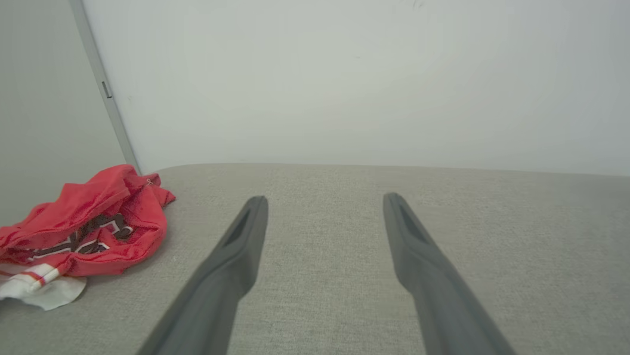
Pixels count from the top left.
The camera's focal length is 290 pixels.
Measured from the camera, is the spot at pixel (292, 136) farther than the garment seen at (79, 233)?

yes

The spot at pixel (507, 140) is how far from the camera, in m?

0.593 metres

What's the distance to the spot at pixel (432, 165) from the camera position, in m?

0.644 metres

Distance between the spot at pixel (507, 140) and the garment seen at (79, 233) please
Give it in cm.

72.1 centimetres

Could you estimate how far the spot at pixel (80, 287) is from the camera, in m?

0.271 metres

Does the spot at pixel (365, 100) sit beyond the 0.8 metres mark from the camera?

no

